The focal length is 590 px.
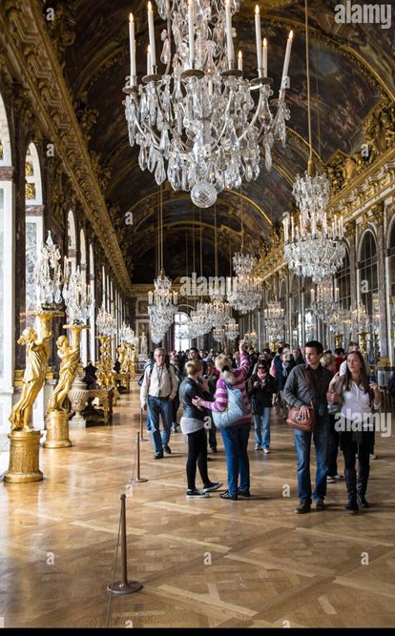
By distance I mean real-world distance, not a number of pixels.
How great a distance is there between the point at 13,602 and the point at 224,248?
3965 centimetres

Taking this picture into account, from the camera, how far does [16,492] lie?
6.11 m

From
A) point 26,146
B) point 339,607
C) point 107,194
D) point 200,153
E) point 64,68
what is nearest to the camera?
point 339,607

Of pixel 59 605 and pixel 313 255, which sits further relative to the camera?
pixel 313 255

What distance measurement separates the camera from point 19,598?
340 cm

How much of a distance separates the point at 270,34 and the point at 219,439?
11.2 meters

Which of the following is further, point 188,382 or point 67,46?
point 67,46

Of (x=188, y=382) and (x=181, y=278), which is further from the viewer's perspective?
(x=181, y=278)

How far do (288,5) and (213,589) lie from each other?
1431 centimetres

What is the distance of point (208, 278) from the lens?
44.2 m

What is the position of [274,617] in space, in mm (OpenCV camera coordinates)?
(398, 1550, 3054)

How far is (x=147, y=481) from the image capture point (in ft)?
21.7

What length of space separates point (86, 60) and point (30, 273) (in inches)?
230

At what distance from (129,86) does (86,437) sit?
6535 mm

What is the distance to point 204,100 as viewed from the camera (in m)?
5.48

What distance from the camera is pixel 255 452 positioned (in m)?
8.52

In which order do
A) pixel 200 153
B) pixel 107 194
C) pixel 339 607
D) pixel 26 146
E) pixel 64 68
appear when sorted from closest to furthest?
1. pixel 339 607
2. pixel 200 153
3. pixel 26 146
4. pixel 64 68
5. pixel 107 194

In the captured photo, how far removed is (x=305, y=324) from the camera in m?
24.4

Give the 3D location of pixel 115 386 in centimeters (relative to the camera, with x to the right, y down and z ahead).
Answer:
(-274, 231, 1988)

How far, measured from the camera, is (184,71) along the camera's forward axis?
16.8ft

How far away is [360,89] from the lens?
53.2ft

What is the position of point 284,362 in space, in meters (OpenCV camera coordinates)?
(1.74, 0.89, 11.68)

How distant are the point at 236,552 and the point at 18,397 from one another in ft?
18.2
